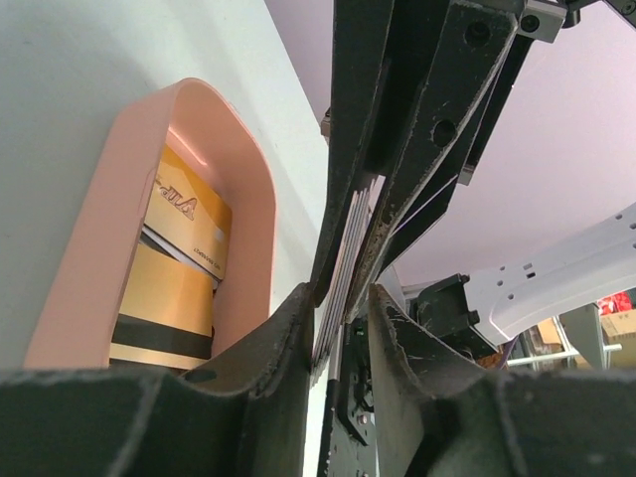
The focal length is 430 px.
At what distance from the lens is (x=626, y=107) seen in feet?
1.893

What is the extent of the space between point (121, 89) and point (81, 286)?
0.417ft

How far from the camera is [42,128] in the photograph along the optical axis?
0.184 meters

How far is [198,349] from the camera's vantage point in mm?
226

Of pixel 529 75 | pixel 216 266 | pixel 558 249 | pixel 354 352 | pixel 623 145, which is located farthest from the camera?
pixel 623 145

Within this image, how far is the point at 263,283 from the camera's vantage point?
0.820 ft

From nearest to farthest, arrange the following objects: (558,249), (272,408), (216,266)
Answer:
(272,408)
(216,266)
(558,249)

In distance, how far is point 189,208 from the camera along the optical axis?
24.6 centimetres

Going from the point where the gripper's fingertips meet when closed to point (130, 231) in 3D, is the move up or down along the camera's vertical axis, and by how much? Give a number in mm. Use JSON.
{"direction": "up", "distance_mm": 21}

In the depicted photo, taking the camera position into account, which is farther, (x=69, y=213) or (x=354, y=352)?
(x=354, y=352)

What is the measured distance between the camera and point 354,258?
0.165 meters

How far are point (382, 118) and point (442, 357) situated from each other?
107 millimetres

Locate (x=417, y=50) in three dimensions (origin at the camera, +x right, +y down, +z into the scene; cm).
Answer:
(3.4, -6.5, 14.4)

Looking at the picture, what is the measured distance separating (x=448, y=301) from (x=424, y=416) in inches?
16.09

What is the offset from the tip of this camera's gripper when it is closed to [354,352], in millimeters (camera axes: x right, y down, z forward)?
(32, 105, 310)

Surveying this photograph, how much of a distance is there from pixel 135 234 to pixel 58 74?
9.7 cm

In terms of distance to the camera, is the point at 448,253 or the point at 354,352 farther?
the point at 448,253

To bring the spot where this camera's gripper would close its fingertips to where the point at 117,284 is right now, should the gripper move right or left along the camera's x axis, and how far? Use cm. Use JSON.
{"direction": "left", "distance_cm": 7.6}

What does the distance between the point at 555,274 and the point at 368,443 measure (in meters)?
0.253

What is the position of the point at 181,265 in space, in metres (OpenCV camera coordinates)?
(-0.071, 0.014, 0.229)

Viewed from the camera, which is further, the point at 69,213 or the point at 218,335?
the point at 218,335

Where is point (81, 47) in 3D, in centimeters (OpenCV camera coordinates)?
(-11.5, -9.4, 21.6)

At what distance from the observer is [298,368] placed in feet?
0.307

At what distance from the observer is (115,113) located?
227 millimetres

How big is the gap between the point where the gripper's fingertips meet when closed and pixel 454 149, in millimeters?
81

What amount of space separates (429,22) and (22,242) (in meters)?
0.165

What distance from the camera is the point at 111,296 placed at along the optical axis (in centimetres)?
14.7
